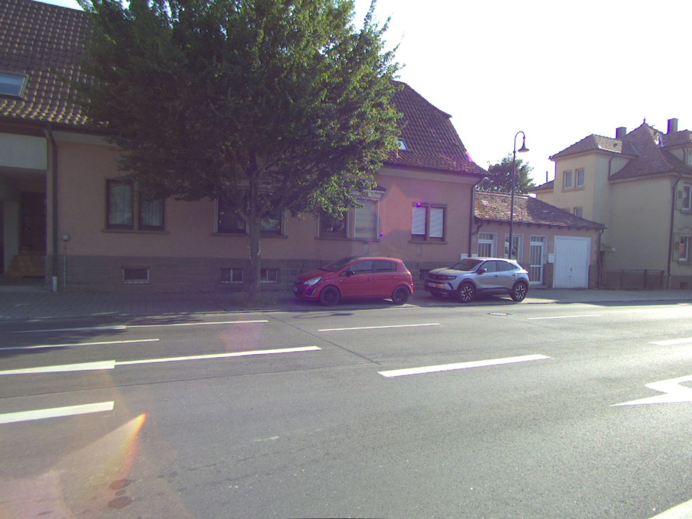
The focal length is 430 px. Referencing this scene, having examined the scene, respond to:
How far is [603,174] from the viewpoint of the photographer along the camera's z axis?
2783 cm

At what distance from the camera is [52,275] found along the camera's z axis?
1278 centimetres

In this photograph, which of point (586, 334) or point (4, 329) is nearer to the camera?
point (4, 329)

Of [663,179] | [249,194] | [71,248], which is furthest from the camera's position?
[663,179]

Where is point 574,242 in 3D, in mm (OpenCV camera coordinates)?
(11766, -820, 22128)

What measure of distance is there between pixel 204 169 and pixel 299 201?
294cm

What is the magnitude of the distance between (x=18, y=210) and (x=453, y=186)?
678 inches

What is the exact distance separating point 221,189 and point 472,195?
534 inches

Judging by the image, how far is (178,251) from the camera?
14366 mm

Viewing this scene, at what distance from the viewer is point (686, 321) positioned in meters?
10.9

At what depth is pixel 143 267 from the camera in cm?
1408

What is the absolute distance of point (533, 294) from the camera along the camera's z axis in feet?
56.6

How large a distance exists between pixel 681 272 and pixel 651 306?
14.9 meters

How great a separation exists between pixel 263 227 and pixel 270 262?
4.10 ft

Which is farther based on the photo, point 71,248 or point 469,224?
point 469,224

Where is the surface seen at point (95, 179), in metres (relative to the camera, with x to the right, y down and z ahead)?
(-7.86, -2.40, 13.26)

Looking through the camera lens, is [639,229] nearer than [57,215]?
No

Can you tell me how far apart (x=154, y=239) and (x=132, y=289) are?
5.65 ft

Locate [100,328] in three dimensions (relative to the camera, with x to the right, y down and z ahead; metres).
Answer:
(-4.61, 1.25, 7.93)

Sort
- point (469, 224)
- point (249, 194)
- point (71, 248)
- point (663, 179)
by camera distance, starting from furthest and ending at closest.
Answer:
point (663, 179)
point (469, 224)
point (71, 248)
point (249, 194)

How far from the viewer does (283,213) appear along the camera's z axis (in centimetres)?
1575

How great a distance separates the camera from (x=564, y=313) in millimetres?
11794

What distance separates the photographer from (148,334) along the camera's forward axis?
7556 mm
